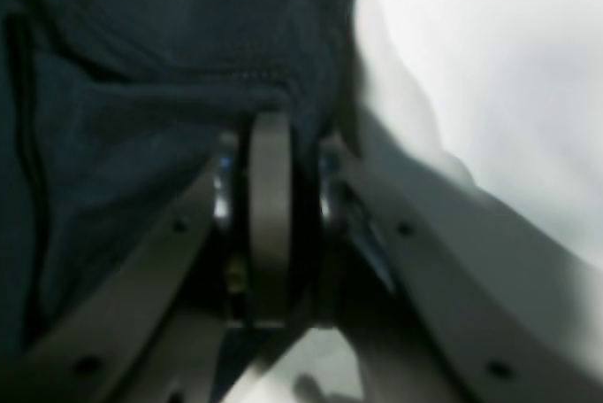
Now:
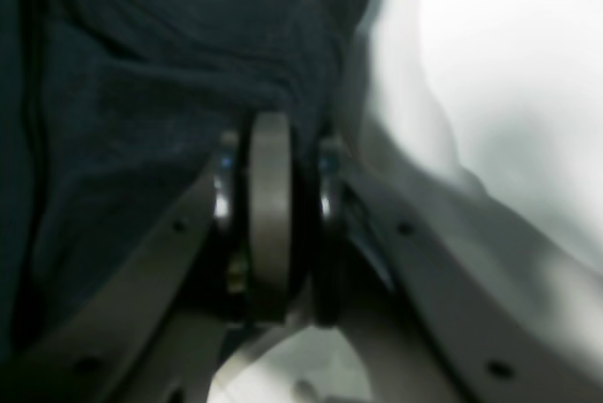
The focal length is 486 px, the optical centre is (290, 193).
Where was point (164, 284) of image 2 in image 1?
on the gripper
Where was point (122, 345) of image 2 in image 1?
on the gripper
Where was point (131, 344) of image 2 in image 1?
on the gripper
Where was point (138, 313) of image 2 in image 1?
on the gripper
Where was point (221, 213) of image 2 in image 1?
on the gripper
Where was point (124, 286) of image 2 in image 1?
on the gripper
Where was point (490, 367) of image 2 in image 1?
on the gripper
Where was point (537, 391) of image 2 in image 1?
on the gripper
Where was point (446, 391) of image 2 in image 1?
on the gripper
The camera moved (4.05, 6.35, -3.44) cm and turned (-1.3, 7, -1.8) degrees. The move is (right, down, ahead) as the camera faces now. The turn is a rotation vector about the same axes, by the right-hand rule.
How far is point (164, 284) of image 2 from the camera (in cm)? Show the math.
Same point in image 1: it moves with the camera, so can't triangulate
Depth ≈ 7.3 cm
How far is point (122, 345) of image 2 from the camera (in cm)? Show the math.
Same point in image 1: it moves with the camera, so can't triangulate
Depth ≈ 6.1 cm
